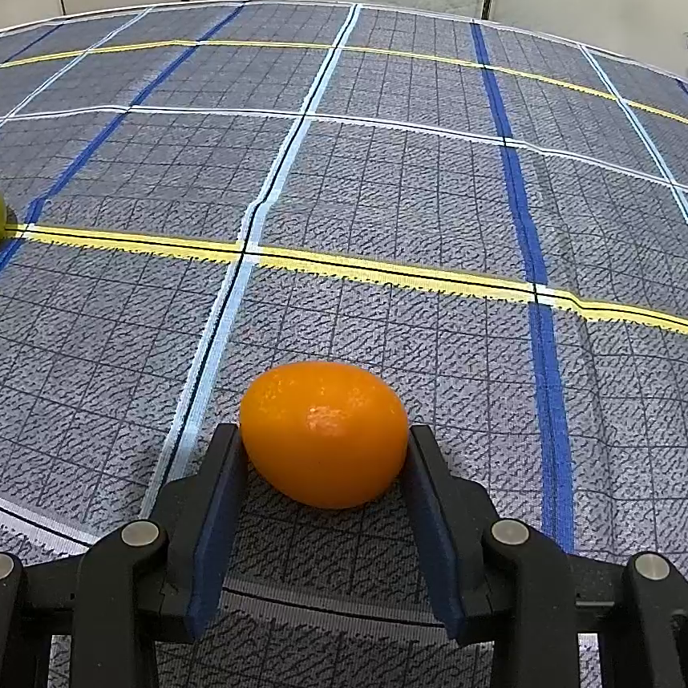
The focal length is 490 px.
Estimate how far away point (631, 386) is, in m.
0.137
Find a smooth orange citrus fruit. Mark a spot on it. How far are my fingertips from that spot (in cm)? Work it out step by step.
Where the fingertips would meet: at (324, 449), depth ≈ 12.9 cm
Smooth orange citrus fruit: at (321, 429), depth ≈ 10.0 cm
Ahead = object depth - fingertip depth = 10.0 - 12.9 = -2.9 cm
Right of the fingertips ≈ -0.1 cm
Down from the fingertips ≈ -1.3 cm
Distance = sqrt(ahead^2 + right^2 + down^2) = sqrt((-2.9)^2 + (-0.1)^2 + (-1.3)^2) = 3.2 cm
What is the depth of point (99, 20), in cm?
39.7
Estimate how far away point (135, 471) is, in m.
0.122
